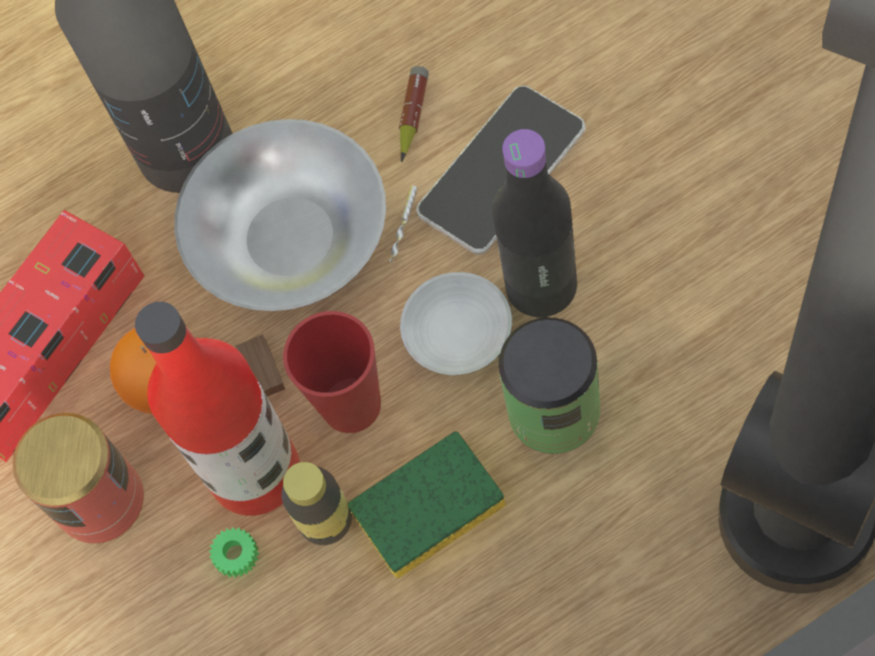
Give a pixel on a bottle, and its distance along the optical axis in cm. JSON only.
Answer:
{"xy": [215, 413], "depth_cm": 117.7}

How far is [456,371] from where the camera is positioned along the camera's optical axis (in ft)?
4.490

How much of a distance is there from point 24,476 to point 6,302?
17.8cm

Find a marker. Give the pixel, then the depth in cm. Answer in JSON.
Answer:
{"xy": [412, 107], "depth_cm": 147.4}

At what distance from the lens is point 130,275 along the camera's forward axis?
56.38 inches

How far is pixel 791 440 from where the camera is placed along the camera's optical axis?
1.100m

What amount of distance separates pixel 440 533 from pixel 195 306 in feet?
0.992

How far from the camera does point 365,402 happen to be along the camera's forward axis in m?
1.320

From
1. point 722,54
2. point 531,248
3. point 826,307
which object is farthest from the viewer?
point 722,54

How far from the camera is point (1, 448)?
1381mm

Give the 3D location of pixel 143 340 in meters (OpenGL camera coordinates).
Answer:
(-0.190, -0.008, -1.094)

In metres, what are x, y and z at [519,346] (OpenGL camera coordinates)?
(0.062, -0.014, -1.271)

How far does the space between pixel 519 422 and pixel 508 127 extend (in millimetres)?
293

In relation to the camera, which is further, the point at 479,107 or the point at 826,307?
the point at 479,107

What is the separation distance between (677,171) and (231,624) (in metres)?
0.529

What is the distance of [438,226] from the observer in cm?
143.4

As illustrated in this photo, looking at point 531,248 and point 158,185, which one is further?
point 158,185

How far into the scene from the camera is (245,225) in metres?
1.459

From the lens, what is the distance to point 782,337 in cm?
136.8
